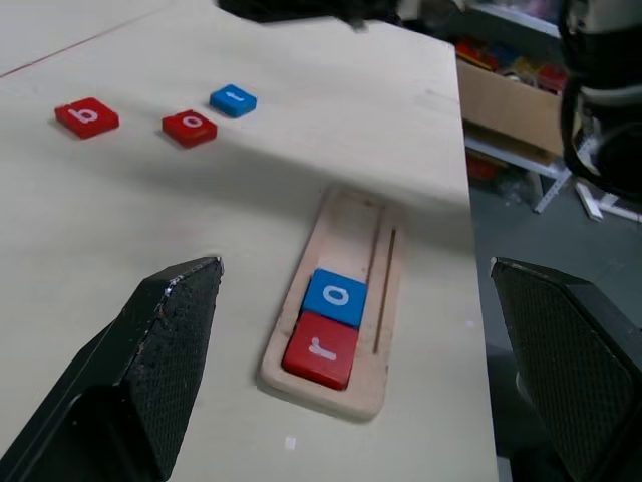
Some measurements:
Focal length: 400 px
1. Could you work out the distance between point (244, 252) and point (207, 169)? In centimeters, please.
Roughly 8.4 centimeters in a straight line.
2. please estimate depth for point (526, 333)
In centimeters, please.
The depth is 8.5 centimeters.
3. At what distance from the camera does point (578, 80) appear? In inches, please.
Point (578, 80) sits about 10.1 inches away.
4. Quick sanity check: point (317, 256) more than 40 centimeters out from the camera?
No
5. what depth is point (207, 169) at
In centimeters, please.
Roughly 28.6 centimeters from the viewpoint.
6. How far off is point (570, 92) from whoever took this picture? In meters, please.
It's about 0.269 meters away.
